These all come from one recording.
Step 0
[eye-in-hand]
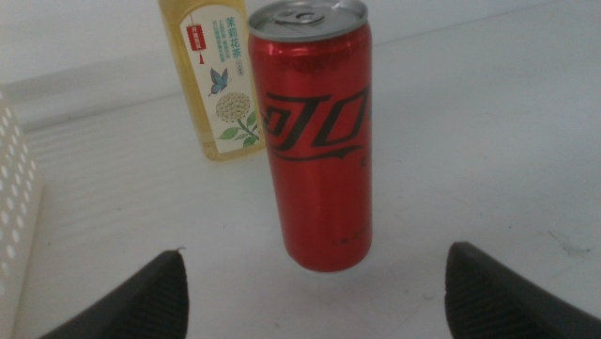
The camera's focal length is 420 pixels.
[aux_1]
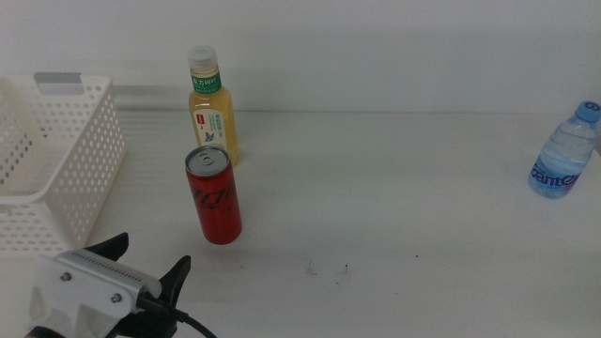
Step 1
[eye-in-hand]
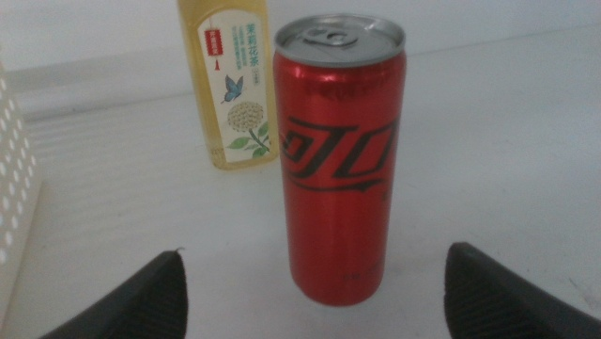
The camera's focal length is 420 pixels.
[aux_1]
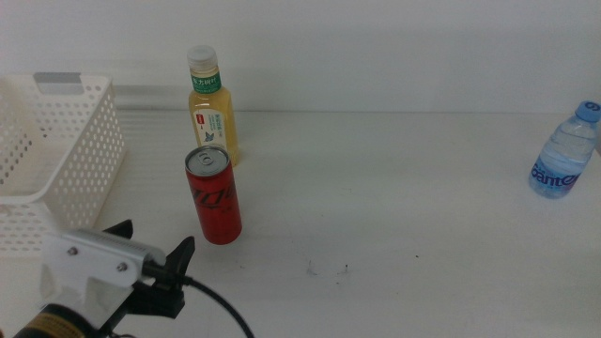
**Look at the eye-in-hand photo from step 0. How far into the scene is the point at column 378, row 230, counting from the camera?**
Roughly 28cm

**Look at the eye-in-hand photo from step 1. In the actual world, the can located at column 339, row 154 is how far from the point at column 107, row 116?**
Roughly 35cm

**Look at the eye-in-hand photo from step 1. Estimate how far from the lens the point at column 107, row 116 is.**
Roughly 45cm

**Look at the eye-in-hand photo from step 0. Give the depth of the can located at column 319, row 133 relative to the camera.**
Roughly 19cm

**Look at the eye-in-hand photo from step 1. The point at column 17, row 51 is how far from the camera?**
Roughly 41cm

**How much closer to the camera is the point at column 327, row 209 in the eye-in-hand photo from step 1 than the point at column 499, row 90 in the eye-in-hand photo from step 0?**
23cm

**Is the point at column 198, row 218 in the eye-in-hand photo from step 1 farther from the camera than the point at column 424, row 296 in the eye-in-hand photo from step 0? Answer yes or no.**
Yes

